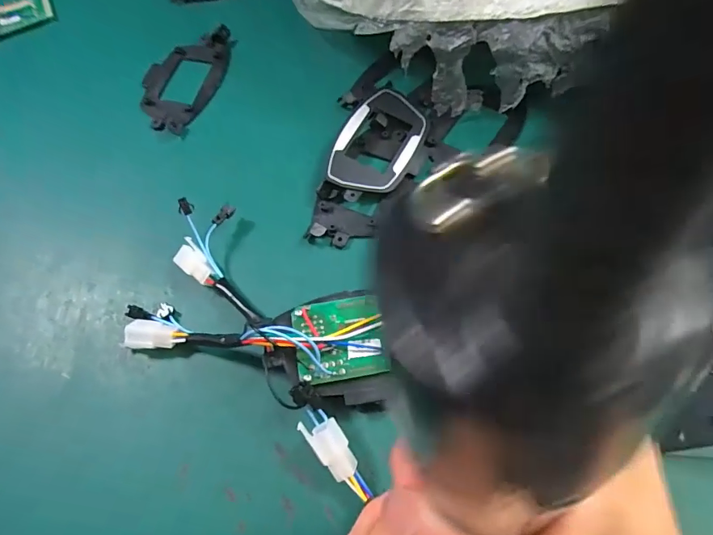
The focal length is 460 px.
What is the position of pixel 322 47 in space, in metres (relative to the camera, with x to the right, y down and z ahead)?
(-0.031, -0.203, 0.421)

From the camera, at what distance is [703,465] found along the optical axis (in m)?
0.257

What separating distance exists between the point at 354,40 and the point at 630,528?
0.416 metres

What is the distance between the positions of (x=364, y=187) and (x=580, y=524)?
0.867 ft

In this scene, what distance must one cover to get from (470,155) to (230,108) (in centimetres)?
21.0

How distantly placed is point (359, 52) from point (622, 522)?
40.5cm

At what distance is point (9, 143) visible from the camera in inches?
21.63

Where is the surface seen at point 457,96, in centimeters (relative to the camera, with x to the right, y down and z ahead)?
(8.2, -13.7, 36.7)

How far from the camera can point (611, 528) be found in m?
0.108

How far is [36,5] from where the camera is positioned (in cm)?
47.5

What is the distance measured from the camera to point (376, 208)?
344 millimetres

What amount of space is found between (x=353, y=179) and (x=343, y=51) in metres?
0.153

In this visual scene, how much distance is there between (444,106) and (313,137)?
110 mm

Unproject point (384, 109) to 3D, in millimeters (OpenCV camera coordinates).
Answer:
(23, -129, 372)

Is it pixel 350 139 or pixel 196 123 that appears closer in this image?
pixel 350 139

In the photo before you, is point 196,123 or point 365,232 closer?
point 365,232

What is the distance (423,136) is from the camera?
1.188ft

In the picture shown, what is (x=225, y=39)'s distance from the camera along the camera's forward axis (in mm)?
434

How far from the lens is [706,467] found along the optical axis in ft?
0.842

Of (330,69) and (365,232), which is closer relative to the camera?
(365,232)

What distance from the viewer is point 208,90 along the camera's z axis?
409 mm
